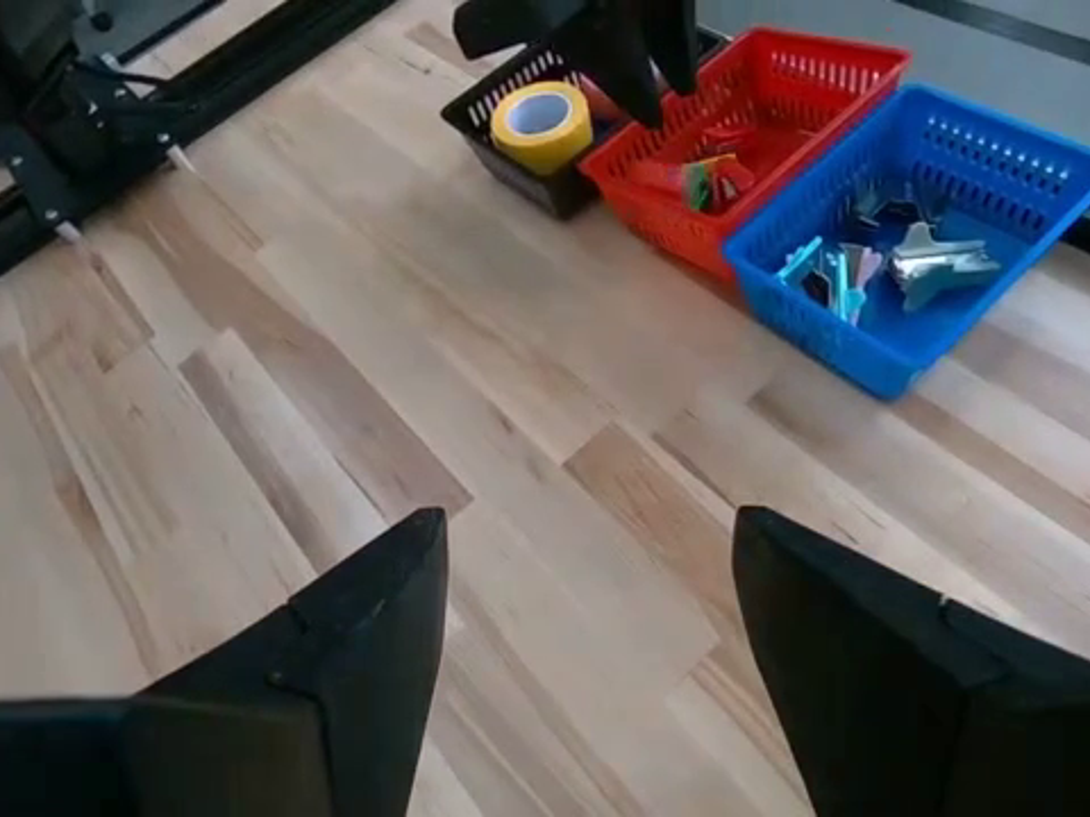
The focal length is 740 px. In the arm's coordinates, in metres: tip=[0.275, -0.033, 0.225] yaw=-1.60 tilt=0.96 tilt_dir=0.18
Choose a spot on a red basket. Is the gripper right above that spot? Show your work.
Red basket: pixel (786, 82)
Going straight down, the gripper lands at: (719, 754)
Offset right in the picture ≈ 0.091 m
Offset up in the picture ≈ 0.371 m
Picture right, in the arm's axes = (cos(yaw), sin(yaw)) = (cos(-1.60), sin(-1.60)) = (-0.029, -1.000)
Picture up, in the arm's axes = (-sin(yaw), cos(yaw)) = (1.000, -0.029)
Move = offset right * picture right + offset up * picture up = 0.091 * (-0.029, -1.000) + 0.371 * (1.000, -0.029) = (0.368, -0.102) m
Goal = tip + move = (0.275, -0.033) + (0.368, -0.102) = (0.643, -0.135) m
Length of the move = sqrt(0.368^2 + (-0.102)^2) = 0.382 m
Lined up (within 0.02 m)? 0.382 >= 0.02, so no
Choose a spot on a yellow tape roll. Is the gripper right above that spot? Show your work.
Yellow tape roll: pixel (541, 116)
Going straight down, the gripper lands at: (719, 754)
Offset right in the picture ≈ -0.061 m
Offset up in the picture ≈ 0.370 m
Picture right, in the arm's axes = (cos(yaw), sin(yaw)) = (cos(-1.60), sin(-1.60)) = (-0.029, -1.000)
Picture up, in the arm's axes = (-sin(yaw), cos(yaw)) = (1.000, -0.029)
Move = offset right * picture right + offset up * picture up = -0.061 * (-0.029, -1.000) + 0.370 * (1.000, -0.029) = (0.372, 0.050) m
Goal = tip + move = (0.275, -0.033) + (0.372, 0.050) = (0.647, 0.017) m
Length of the move = sqrt(0.372^2 + 0.050^2) = 0.375 m
Lined up (within 0.02 m)? 0.375 >= 0.02, so no
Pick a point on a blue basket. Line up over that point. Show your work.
Blue basket: pixel (1020, 180)
Going straight down, the gripper lands at: (719, 754)
Offset right in the picture ≈ 0.186 m
Offset up in the picture ≈ 0.256 m
Picture right, in the arm's axes = (cos(yaw), sin(yaw)) = (cos(-1.60), sin(-1.60)) = (-0.029, -1.000)
Picture up, in the arm's axes = (-sin(yaw), cos(yaw)) = (1.000, -0.029)
Move = offset right * picture right + offset up * picture up = 0.186 * (-0.029, -1.000) + 0.256 * (1.000, -0.029) = (0.251, -0.193) m
Goal = tip + move = (0.275, -0.033) + (0.251, -0.193) = (0.526, -0.226) m
Length of the move = sqrt(0.251^2 + (-0.193)^2) = 0.317 m
Lined up before moving (within 0.02 m)? 0.317 >= 0.02, so no
